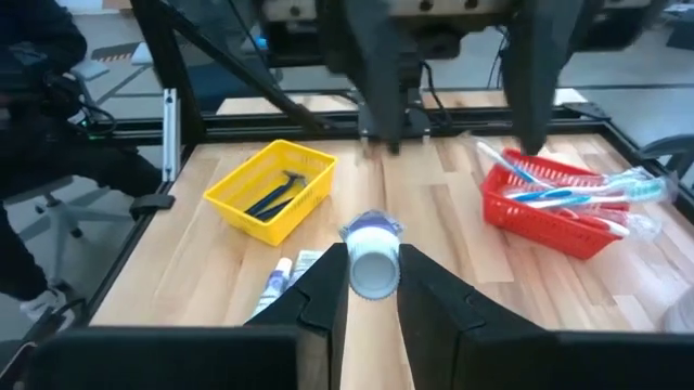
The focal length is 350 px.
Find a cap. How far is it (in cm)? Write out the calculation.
Pixel: (372, 242)
Opposite edges: (371, 227), (374, 299)
Apparent size = sqrt((374 - 371)^2 + (299 - 227)^2) = 72 px
True size ≈ 2.2 cm
Distance = focal length * true size / apparent size = 350 * 2.2 / 72 = 10.7 cm
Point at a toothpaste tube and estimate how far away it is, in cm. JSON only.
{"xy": [278, 280], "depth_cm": 38.2}
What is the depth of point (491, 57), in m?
3.035
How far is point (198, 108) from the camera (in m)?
0.612
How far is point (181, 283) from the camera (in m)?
0.410
